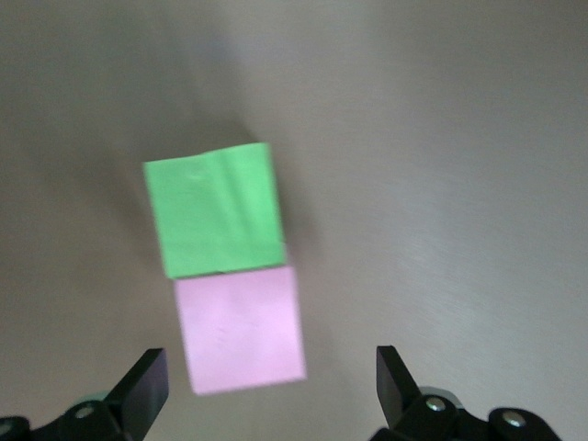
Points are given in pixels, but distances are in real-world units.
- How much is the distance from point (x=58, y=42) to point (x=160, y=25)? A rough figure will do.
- 7 cm
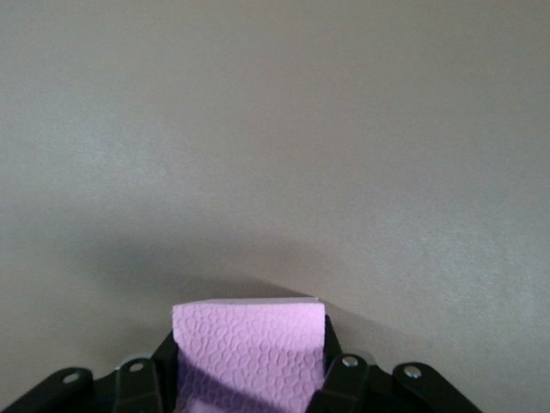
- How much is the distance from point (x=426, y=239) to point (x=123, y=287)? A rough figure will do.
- 18 cm
